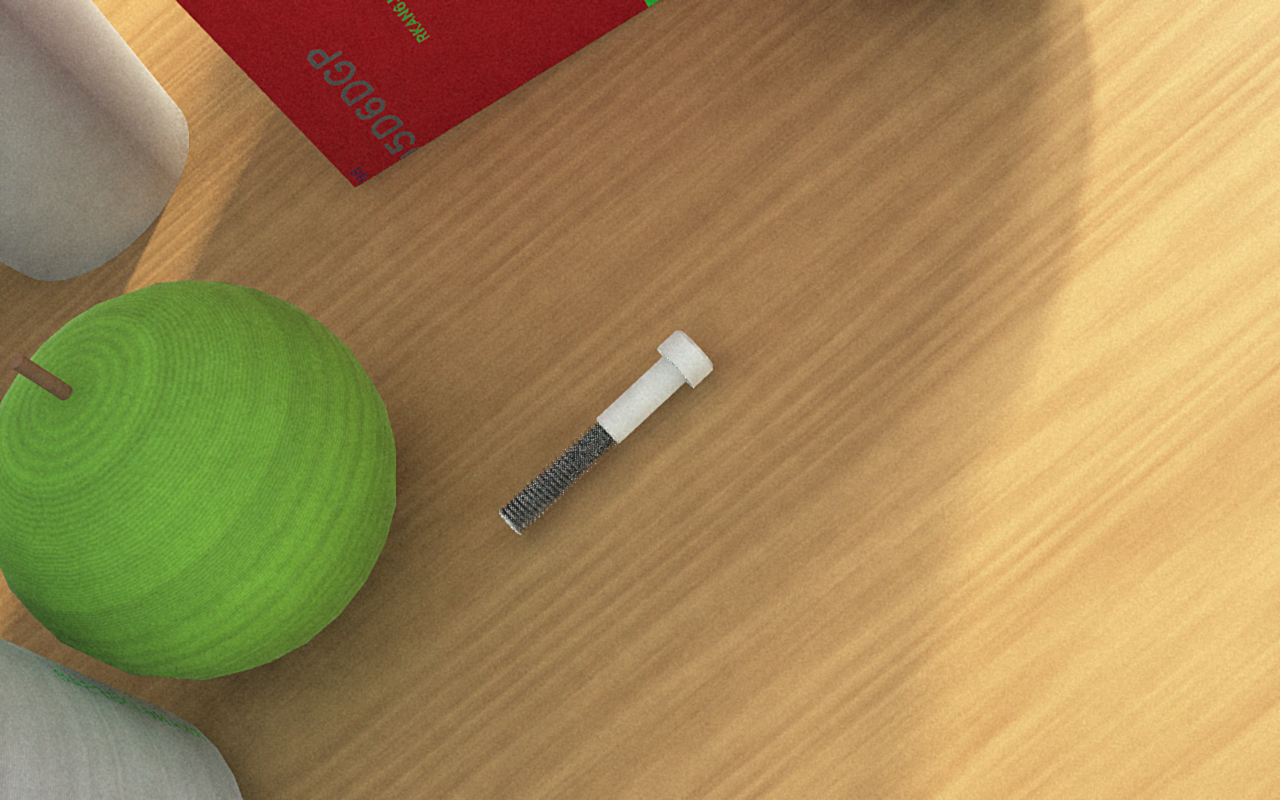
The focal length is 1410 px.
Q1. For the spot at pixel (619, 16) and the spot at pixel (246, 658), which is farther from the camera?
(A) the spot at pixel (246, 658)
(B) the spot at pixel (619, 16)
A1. B

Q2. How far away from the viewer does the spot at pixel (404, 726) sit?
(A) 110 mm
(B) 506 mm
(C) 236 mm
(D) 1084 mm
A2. C

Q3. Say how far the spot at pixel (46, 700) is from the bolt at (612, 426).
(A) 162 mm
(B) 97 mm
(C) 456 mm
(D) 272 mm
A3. B

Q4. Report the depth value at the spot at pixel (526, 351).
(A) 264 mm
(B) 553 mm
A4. A

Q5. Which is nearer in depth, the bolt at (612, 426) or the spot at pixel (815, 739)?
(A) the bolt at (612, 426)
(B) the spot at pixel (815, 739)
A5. B

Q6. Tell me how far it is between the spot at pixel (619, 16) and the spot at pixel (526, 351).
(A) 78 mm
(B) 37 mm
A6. A

